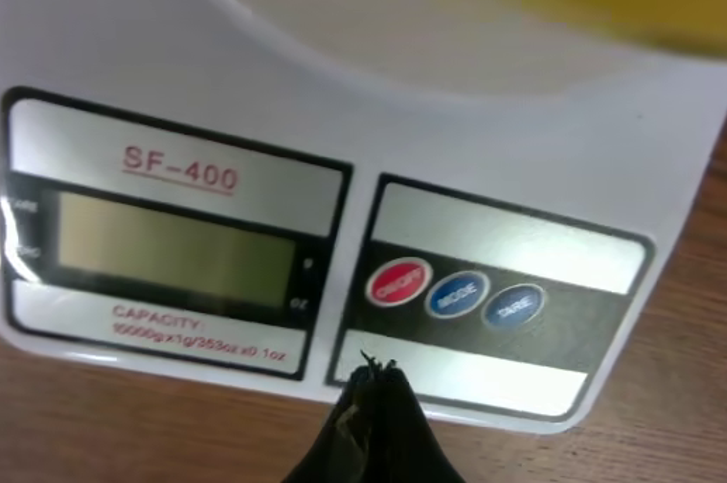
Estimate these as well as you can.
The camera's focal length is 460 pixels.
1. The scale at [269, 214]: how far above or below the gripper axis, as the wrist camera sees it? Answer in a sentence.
In the end effector frame, the vertical misalignment between the approach axis and the scale is 1.3 in up.
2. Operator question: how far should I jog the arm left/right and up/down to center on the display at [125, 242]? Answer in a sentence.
For the TCP to aim directly at the display at [125, 242], the required in-plane correction is 2.2 in left and 1.0 in up.
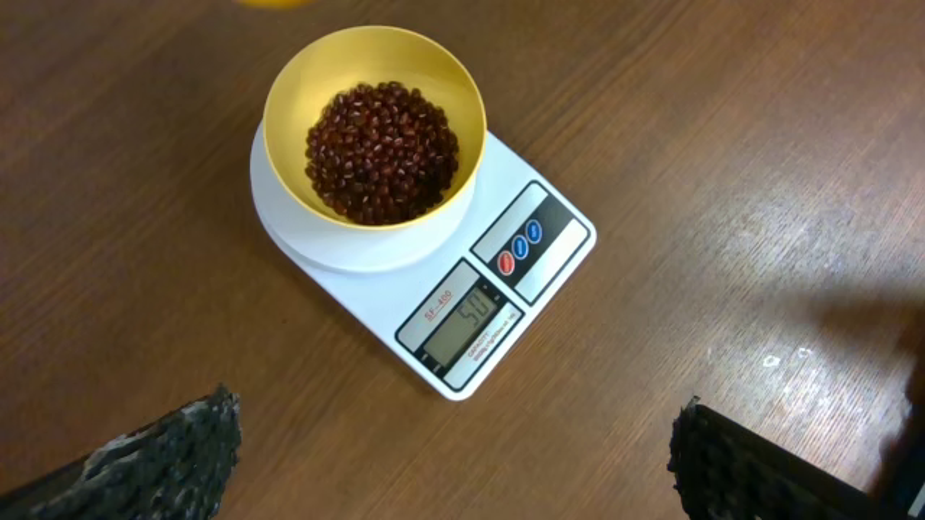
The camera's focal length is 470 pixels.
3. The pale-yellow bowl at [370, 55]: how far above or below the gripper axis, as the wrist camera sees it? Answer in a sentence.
In the end effector frame, the vertical misalignment between the approach axis and the pale-yellow bowl is 2.3 in up.
